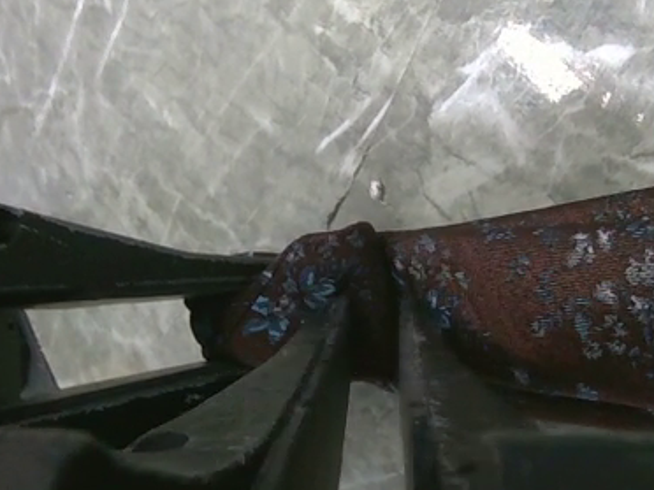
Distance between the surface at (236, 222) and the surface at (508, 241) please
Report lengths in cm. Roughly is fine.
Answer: 11
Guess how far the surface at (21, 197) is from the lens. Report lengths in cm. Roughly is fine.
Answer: 39
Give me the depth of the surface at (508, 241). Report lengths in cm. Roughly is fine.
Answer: 12
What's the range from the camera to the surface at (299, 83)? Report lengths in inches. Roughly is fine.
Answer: 7
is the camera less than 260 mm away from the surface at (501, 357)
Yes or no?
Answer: Yes
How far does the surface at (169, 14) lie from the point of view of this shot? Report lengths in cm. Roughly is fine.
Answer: 23
